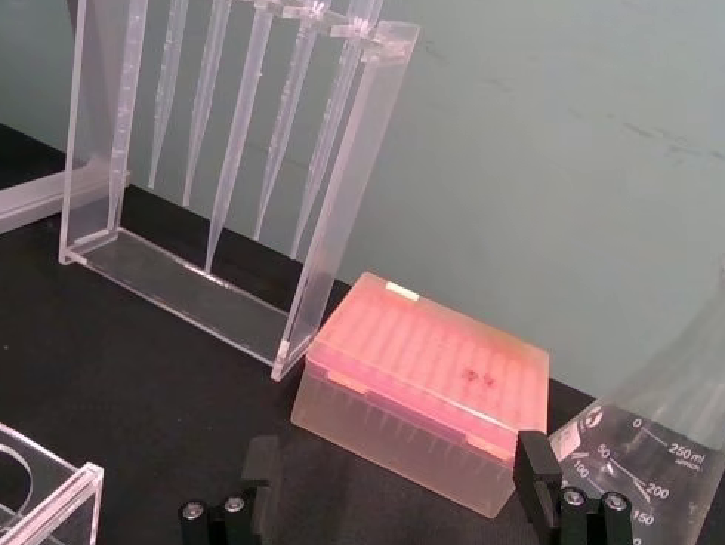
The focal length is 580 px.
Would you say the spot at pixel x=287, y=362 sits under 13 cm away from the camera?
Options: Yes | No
No
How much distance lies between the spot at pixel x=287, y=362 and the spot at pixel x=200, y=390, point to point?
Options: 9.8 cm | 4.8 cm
4.8 cm
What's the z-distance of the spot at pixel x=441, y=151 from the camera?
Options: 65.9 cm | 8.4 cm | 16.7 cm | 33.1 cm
65.9 cm
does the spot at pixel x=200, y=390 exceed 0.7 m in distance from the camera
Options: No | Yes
No
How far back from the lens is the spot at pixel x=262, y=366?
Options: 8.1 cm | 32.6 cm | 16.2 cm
32.6 cm
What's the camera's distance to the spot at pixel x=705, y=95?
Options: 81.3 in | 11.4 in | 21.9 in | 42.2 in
21.9 in
